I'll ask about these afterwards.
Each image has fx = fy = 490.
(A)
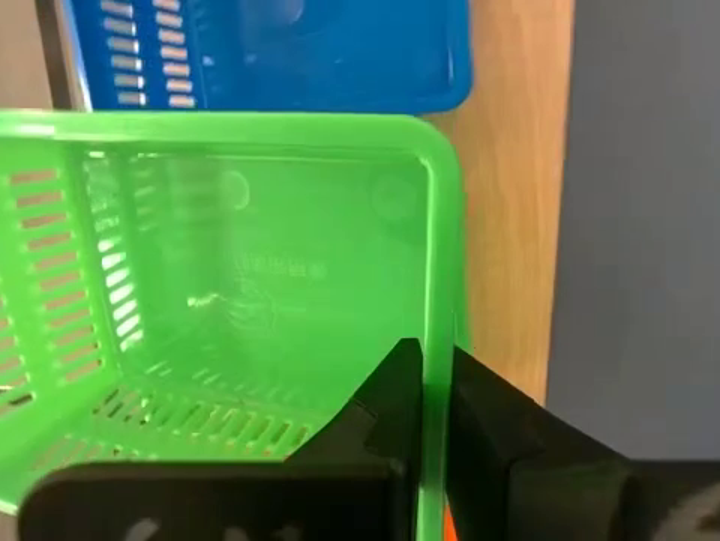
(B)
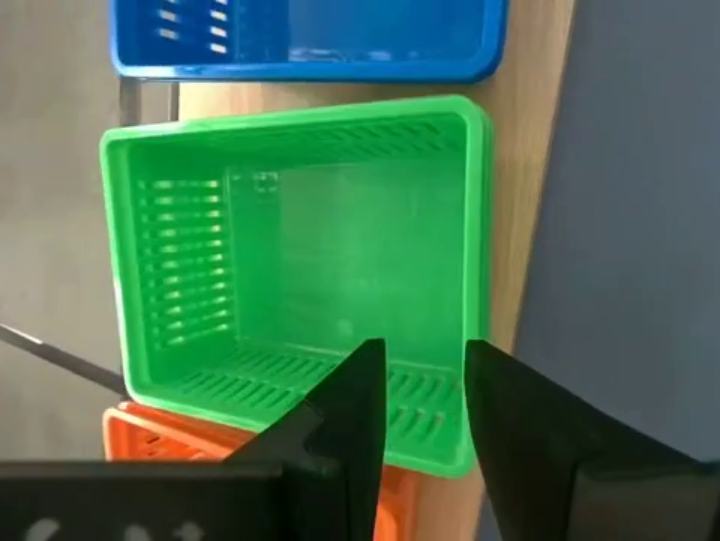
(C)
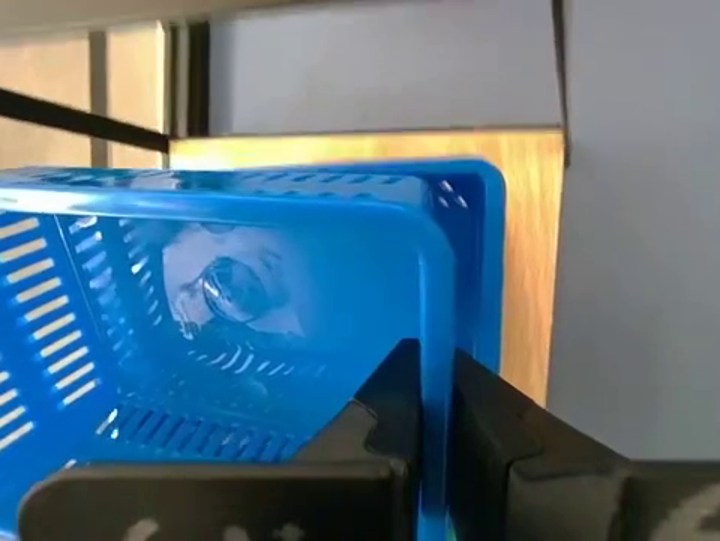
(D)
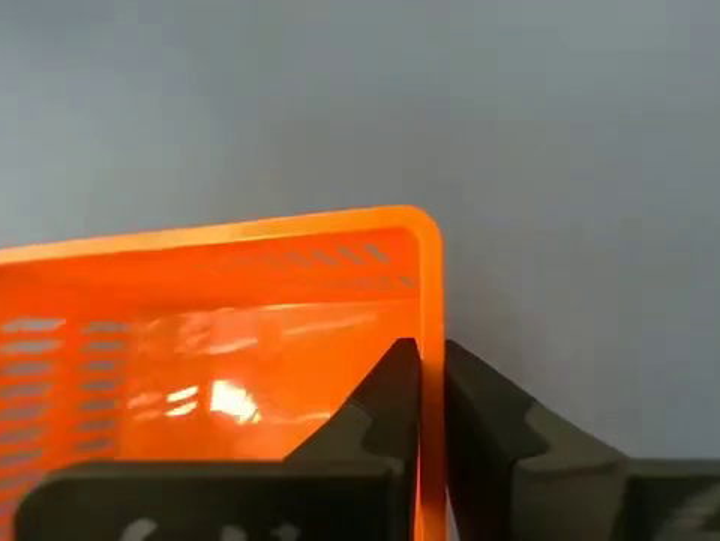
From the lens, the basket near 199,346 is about 180 millimetres away.
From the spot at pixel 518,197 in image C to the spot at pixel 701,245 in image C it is 92 millimetres.
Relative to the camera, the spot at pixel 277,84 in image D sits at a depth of 202 millimetres.
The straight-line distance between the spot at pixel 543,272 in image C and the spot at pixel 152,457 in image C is 172 millimetres.
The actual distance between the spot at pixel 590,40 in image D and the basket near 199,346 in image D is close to 185 millimetres.
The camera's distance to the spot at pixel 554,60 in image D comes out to 179 millimetres.
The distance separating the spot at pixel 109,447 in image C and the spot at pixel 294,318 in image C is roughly 90 millimetres.
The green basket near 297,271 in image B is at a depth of 291 millimetres.
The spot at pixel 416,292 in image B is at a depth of 259 millimetres.
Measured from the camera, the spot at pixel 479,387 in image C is 78 millimetres away.
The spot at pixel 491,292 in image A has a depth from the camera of 246 millimetres.
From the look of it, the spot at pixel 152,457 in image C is 183 millimetres from the camera.
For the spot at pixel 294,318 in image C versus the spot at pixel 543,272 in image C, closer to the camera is the spot at pixel 294,318 in image C.
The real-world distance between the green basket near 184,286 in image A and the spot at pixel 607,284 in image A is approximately 217 millimetres.
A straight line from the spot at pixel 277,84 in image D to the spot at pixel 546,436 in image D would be 181 millimetres long.
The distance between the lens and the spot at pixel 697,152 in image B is 223 millimetres.
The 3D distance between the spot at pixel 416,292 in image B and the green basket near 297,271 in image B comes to 75 millimetres.
